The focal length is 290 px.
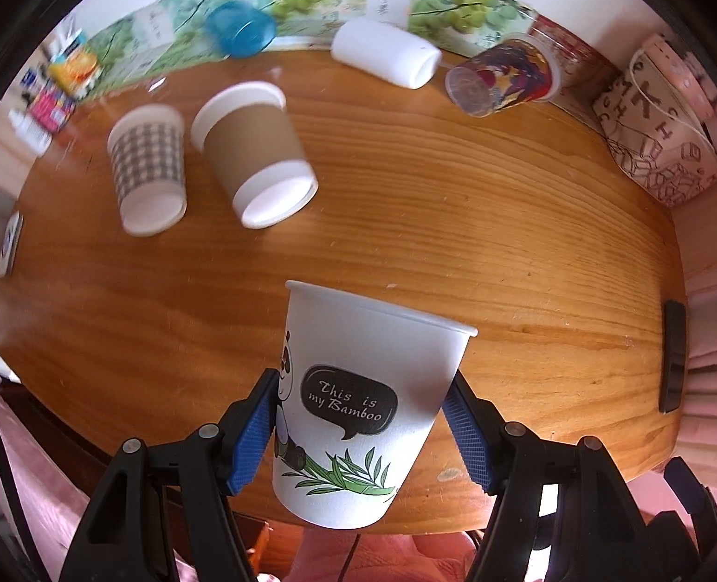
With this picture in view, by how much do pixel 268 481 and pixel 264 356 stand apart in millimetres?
89

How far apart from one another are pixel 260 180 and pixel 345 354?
11.4 cm

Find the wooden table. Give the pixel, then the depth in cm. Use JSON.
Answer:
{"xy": [520, 249], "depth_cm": 20.1}

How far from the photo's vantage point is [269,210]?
0.167m

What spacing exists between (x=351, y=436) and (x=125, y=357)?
7.92 inches

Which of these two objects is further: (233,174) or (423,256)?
(423,256)

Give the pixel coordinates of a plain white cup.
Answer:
(385, 53)

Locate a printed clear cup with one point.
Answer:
(502, 78)

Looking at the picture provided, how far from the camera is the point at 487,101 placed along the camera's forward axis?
0.634ft

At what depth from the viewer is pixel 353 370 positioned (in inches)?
2.99

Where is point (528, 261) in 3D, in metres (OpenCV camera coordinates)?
(0.135, -0.024, 0.199)

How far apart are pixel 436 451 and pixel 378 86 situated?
0.318 metres

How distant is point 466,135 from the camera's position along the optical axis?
0.221 metres

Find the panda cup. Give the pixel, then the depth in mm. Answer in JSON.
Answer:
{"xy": [365, 402], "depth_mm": 75}

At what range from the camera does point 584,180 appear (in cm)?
22.6

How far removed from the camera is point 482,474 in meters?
0.063

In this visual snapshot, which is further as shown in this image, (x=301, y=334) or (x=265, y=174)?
(x=265, y=174)

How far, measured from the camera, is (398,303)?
7.32 inches

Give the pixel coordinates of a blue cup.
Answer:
[240, 29]

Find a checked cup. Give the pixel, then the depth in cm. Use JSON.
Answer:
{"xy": [147, 168], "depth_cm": 14.0}

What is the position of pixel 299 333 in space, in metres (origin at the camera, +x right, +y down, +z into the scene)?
(-0.018, 0.013, 0.083)

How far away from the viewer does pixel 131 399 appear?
0.158m
